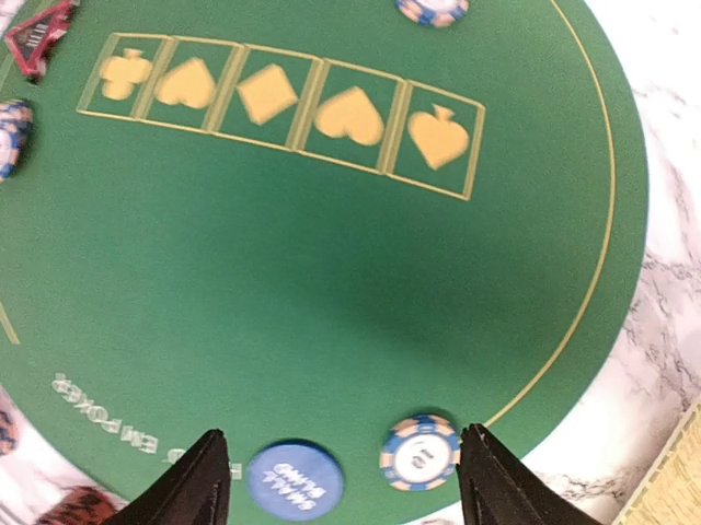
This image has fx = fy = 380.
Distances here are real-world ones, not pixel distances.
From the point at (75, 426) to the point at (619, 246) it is thirteen inches.
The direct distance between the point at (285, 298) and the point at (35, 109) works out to eight inches.
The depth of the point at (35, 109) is seven inches.
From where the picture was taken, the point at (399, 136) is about seven inches away.
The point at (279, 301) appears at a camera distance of seven inches.
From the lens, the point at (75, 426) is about seven inches away.
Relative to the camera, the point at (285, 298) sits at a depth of seven inches.
